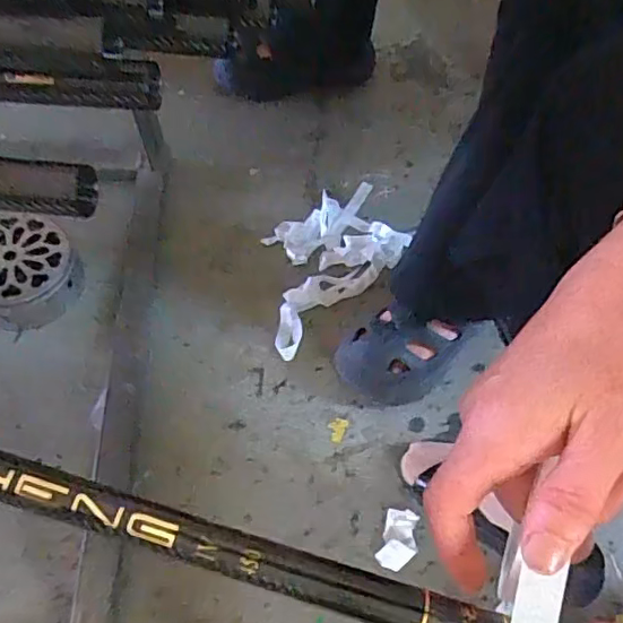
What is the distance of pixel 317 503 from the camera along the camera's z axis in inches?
28.28

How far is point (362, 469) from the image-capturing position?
0.735 m

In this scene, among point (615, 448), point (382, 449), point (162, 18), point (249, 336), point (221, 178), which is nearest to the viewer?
point (615, 448)

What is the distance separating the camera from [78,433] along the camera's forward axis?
75.4cm

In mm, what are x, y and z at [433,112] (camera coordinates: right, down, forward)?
(196, -318, 1026)

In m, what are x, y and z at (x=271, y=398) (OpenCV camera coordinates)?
(-0.047, 0.106, 0.781)

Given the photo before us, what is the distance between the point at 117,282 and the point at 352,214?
333mm

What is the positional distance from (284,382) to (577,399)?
0.586 metres

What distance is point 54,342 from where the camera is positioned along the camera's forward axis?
813 millimetres

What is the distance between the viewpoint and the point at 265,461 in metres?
0.742

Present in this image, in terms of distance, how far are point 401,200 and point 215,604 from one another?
578mm

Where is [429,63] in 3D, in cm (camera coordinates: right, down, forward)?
(19.7, -41.1, 106.8)

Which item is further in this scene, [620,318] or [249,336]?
[249,336]

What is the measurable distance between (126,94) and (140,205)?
617 mm

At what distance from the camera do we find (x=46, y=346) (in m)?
0.813

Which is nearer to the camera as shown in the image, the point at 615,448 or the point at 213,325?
the point at 615,448

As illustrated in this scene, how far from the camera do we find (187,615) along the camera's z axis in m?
0.659

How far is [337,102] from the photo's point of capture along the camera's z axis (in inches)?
39.38

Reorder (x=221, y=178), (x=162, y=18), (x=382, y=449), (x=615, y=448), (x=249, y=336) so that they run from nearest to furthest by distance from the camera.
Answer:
(x=615, y=448), (x=162, y=18), (x=382, y=449), (x=249, y=336), (x=221, y=178)

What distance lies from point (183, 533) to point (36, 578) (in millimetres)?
559

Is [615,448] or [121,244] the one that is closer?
[615,448]

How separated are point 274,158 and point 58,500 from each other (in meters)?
0.787

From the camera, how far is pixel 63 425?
2.502 feet
